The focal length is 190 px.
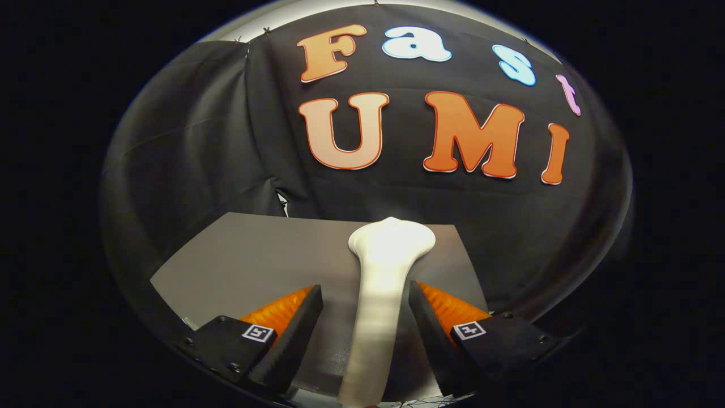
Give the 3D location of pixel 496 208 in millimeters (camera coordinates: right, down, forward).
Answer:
(466, -13, 554)

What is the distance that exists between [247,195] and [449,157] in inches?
32.67

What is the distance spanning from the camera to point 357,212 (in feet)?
2.456

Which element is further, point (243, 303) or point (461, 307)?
point (243, 303)

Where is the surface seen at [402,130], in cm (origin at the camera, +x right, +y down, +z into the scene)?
(11.4, -30.2, 54.1)

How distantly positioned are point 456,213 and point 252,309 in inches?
25.92

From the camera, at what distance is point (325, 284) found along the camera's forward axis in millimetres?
198

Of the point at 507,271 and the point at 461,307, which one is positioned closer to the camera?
the point at 461,307

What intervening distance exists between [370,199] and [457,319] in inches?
24.93

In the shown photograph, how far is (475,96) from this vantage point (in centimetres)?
41.0

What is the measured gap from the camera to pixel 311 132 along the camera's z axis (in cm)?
63.9

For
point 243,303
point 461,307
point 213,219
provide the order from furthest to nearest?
point 213,219
point 243,303
point 461,307

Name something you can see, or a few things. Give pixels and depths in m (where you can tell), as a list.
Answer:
- pale strip (340,4)
- flat grey tabletop (238,255): 0.237 m
- black cloth wall (215,148): 0.512 m

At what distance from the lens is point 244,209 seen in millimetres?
704

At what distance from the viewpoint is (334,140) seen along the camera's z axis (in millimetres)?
636

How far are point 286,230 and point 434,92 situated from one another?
60.4 cm

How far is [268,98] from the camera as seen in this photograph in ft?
1.888

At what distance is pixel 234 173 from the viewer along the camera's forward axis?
631 millimetres
